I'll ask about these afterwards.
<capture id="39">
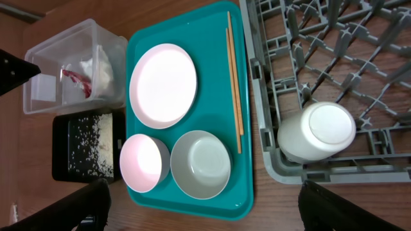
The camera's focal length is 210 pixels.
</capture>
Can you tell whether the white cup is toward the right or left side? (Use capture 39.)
right
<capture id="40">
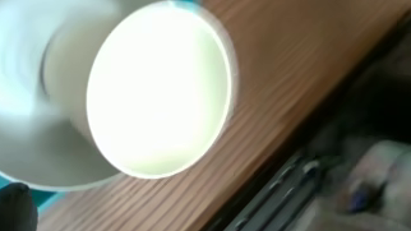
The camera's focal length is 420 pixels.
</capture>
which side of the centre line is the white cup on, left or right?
left
